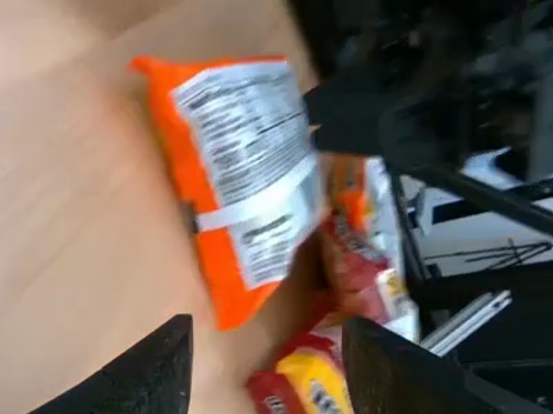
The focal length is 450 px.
How far is the packet located at (x=225, y=105) laterally from where the fingertips are?
Answer: 0.4 inches to the left
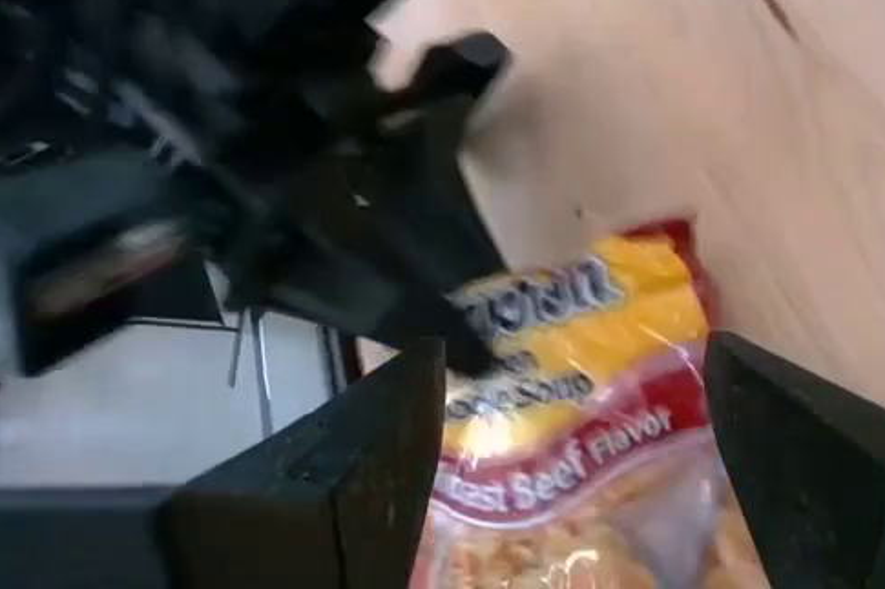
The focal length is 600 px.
How far is the packet located at (x=584, y=526) laterally from where the fingertips are?
Answer: 0.2 inches to the right
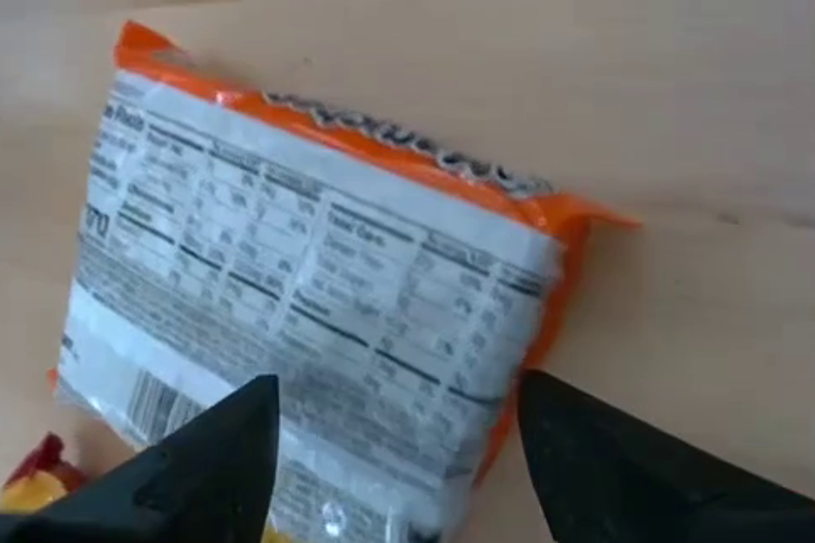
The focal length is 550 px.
How far is the orange-yellow Maruchan packet located at (x=318, y=252) laterally from where the fingertips are?
Answer: 0.6 inches to the left
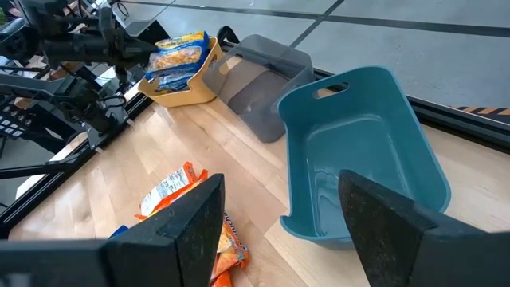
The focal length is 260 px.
How far is the orange-yellow Maruchan packet located at (x=233, y=255) laterally from where the fingertips are?
A. 1.4 inches to the left B. 1.4 inches to the right
Answer: A.
